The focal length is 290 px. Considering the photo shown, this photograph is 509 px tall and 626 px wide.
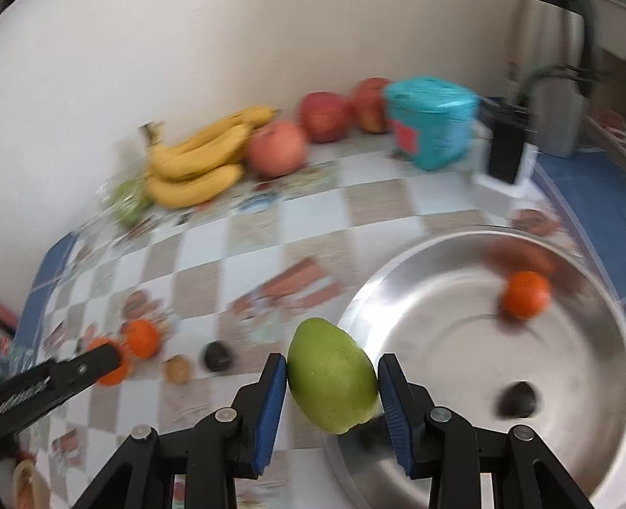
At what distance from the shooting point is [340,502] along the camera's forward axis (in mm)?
133

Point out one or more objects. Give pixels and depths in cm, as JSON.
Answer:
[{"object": "shiny steel bowl", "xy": [424, 294], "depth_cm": 20.3}, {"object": "small orange fruit", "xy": [525, 294], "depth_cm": 15.5}]

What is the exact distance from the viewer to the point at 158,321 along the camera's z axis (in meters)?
0.269

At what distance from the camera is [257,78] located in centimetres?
37.3

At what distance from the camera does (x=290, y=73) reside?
0.370 m

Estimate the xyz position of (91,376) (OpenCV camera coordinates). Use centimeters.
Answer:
(-13.4, 6.6, 12.1)

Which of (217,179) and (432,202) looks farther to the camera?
(217,179)

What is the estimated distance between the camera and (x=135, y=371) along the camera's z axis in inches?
9.44

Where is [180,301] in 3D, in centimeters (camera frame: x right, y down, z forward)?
(-13.9, 4.6, 27.4)

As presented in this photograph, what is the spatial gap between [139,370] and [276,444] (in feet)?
0.560

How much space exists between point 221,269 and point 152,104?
340mm

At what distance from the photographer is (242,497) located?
0.482 ft

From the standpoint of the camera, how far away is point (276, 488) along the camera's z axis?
14.8cm

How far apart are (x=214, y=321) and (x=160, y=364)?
7.4 centimetres

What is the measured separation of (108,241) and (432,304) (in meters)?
0.505

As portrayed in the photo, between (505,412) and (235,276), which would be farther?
(235,276)

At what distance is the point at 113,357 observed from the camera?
14.4cm

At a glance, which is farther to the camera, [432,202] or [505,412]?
[432,202]
